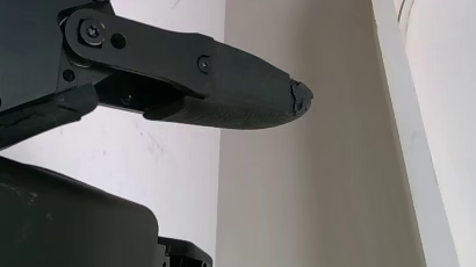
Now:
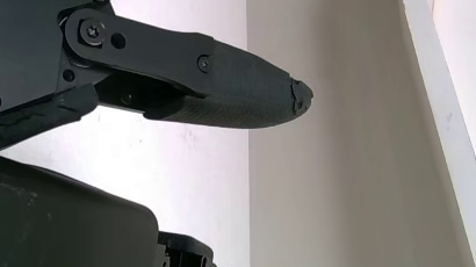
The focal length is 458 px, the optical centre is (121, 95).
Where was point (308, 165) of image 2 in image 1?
[278, 178]
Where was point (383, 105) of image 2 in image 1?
[353, 121]
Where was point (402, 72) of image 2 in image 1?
[372, 90]
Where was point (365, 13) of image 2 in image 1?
[340, 30]
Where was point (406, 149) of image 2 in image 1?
[373, 165]
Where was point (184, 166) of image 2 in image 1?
[150, 177]
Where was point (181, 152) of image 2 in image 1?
[148, 164]
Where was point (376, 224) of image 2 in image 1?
[341, 238]
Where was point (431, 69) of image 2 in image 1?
[398, 88]
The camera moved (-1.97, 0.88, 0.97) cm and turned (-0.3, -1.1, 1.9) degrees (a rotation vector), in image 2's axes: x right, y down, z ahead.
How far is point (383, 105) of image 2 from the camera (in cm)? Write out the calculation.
In image 1: (353, 121)
Lens distortion: small
With the camera's turn undone = (353, 121) rotated by (0.3, 1.1, -1.9) degrees = (365, 111)
Disparity in x = 365 - 383 = -18 px
Pixels from centre = 365 - 121 = 244 px
Depth = (focal length * move right - pixels from centre * move ahead) / disparity = (458 * (-1.97) - 244 * 0.97) / (-18) = (-902.26 - 236.68) / (-18) = -1138.94 / (-18) = 63.3 cm
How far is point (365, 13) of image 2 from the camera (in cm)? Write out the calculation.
In image 1: (340, 30)
Lens distortion: small
With the camera's turn undone = (340, 30) rotated by (0.3, 1.1, -1.9) degrees = (349, 19)
Disparity in x = 349 - 365 = -16 px
Pixels from centre = 349 - 121 = 228 px
Depth = (focal length * move right - pixels from centre * move ahead) / disparity = (458 * (-1.97) - 228 * 0.97) / (-16) = (-902.26 - 221.16) / (-16) = -1123.42 / (-16) = 70.2 cm
